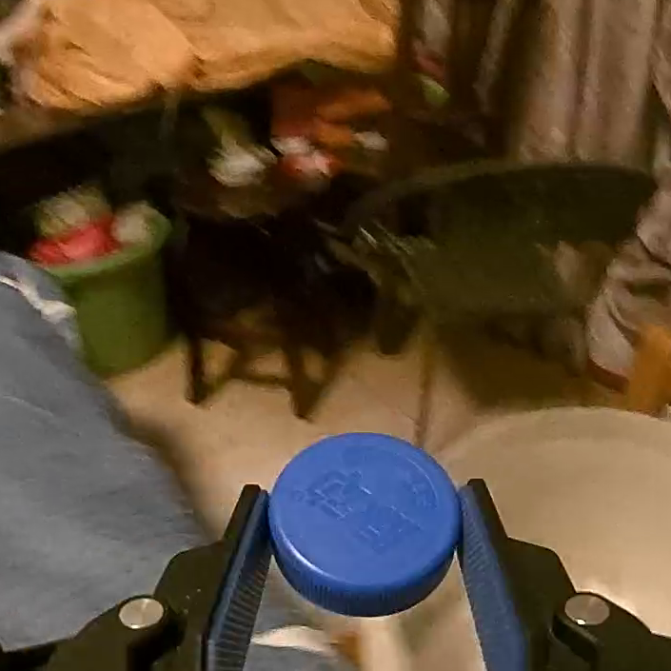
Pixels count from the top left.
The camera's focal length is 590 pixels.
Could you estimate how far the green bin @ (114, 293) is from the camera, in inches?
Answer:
approximately 43.9 inches
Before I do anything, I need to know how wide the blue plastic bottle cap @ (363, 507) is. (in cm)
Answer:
approximately 3.6 centimetres
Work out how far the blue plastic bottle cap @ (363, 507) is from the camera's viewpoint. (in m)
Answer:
approximately 0.110 metres
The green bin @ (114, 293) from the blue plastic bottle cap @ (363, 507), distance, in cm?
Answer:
approximately 114.4 centimetres
